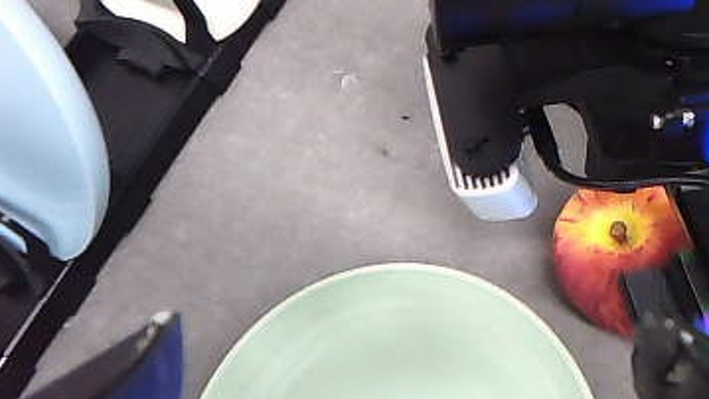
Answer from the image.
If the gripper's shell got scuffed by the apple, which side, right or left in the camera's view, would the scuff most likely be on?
right
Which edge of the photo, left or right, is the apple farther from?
left
